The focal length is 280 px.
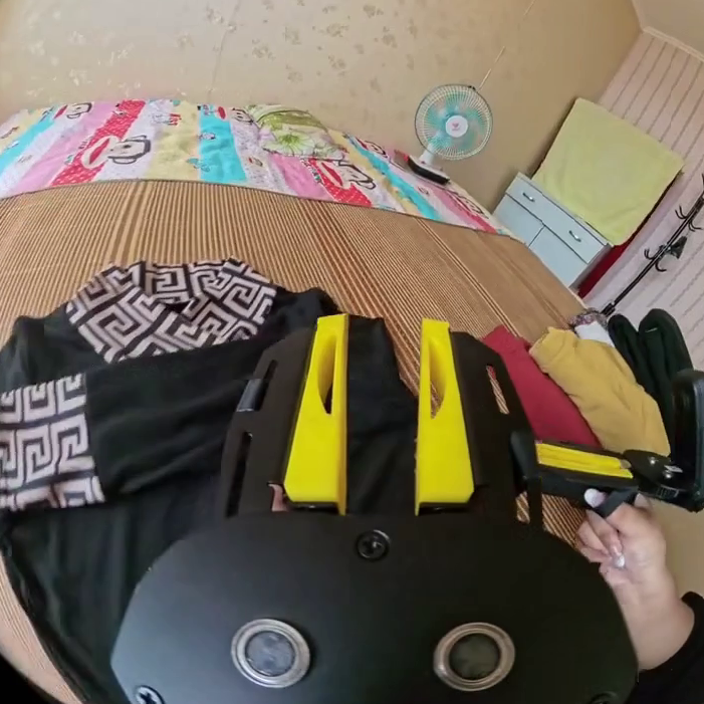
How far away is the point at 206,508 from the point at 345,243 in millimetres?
461

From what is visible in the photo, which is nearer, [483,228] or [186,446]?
[186,446]

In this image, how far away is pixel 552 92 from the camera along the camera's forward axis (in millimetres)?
1117

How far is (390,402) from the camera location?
11.24 inches

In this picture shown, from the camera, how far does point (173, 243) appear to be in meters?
0.339

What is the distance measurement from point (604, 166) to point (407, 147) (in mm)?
1523

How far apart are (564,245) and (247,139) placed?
2.049 meters

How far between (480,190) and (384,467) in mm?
2196

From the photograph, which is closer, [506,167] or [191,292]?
[191,292]

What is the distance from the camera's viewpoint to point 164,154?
495 mm

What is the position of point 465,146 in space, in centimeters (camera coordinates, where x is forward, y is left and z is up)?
(105.9, -52.9, 99.3)

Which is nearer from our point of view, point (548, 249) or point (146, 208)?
point (146, 208)

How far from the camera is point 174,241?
0.342 meters

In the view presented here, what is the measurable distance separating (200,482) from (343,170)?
925 millimetres

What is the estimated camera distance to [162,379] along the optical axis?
21.7 centimetres

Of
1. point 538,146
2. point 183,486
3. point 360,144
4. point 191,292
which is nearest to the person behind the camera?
point 183,486

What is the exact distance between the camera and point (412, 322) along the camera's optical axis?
1.379 feet

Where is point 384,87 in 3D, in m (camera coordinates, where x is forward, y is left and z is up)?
(0.998, -0.115, 1.289)

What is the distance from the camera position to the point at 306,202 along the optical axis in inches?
22.07

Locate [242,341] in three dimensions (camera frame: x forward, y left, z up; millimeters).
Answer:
(271, 109, 8)

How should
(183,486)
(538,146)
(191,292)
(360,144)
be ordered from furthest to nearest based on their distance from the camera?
(538,146)
(360,144)
(191,292)
(183,486)

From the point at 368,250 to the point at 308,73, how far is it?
1.098 m

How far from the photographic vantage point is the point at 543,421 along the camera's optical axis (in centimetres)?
32.3
